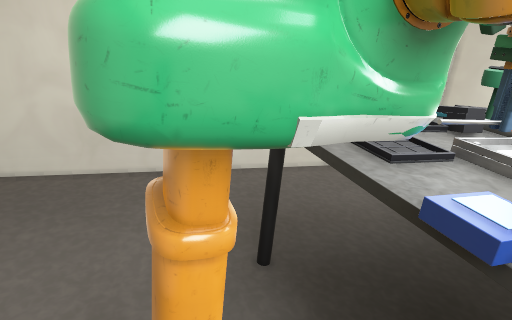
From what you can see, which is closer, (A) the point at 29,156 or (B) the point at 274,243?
(B) the point at 274,243

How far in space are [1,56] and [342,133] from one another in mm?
2399

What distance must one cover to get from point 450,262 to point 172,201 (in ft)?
6.279

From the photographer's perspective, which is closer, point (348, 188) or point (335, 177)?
point (348, 188)

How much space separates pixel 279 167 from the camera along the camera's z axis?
146.0 cm

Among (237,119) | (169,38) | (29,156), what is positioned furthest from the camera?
(29,156)

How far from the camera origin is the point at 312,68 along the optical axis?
0.234 meters

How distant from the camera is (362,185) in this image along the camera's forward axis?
2.595 feet

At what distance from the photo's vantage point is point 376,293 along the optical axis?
152.4 cm

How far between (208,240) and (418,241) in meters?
1.966

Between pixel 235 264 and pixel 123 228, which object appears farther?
pixel 123 228

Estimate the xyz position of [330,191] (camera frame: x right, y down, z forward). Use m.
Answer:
(0.554, 0.234, 2.533)

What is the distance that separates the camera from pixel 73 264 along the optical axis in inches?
59.24

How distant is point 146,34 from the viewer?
19.4cm

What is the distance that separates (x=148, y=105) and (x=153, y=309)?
309mm

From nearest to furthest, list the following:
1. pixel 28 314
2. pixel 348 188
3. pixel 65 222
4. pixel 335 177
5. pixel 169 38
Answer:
pixel 169 38
pixel 28 314
pixel 65 222
pixel 348 188
pixel 335 177

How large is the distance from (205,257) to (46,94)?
2.263 meters

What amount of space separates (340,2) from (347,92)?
0.064 metres

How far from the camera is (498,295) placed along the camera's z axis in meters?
1.595

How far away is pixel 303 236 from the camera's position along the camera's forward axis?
1910 millimetres

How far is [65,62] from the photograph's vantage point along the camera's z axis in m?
2.116

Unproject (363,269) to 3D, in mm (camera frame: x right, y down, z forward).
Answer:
(530, 540, 1679)

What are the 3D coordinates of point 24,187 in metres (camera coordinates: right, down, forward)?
(-1.443, 0.171, 2.122)
